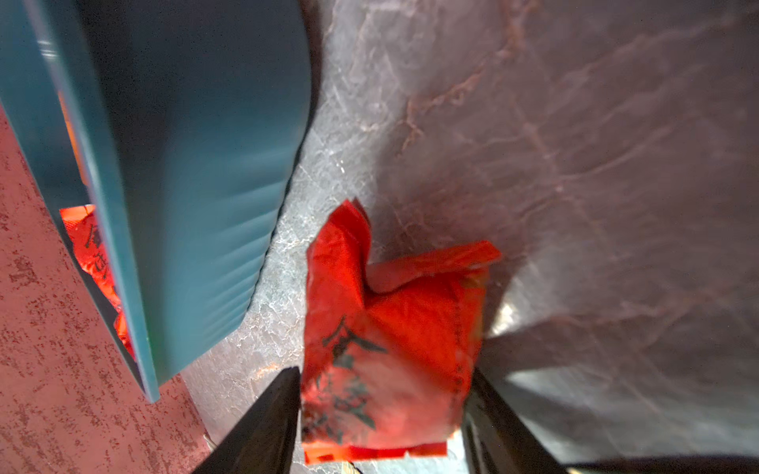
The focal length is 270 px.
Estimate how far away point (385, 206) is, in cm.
9.6
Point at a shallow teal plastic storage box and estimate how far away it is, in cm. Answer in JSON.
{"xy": [180, 83], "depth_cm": 5.5}
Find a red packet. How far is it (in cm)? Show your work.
Location: (393, 316)
Endpoints: (305, 326), (473, 364)
Size in pixels = √((473 - 305)² + (364 - 326)²) = 172 px
Physical size ≈ 4.8 cm
Depth = focal length × physical size / size in pixels = 270 × 4.8 / 172 = 7.5 cm
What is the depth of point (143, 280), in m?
0.076
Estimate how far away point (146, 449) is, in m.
0.468
